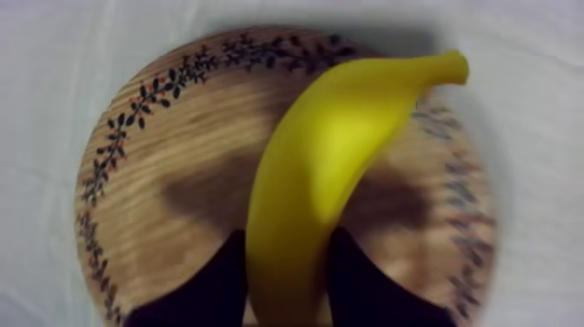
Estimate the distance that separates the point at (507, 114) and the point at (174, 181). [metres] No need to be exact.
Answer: approximately 0.22 meters
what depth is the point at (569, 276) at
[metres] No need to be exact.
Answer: approximately 0.19 meters
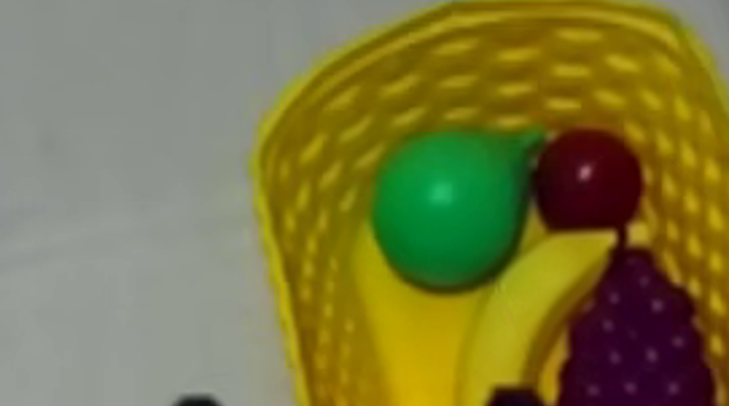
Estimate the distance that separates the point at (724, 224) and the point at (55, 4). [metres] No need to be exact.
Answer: approximately 0.37 meters
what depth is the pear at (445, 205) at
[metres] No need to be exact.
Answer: approximately 0.41 meters
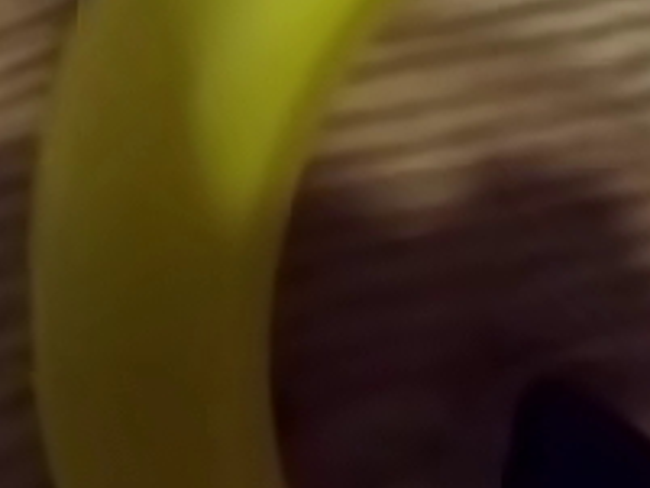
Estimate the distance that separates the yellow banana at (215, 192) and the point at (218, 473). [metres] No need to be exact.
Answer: approximately 0.04 meters
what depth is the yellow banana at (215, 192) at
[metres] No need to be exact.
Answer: approximately 0.14 meters
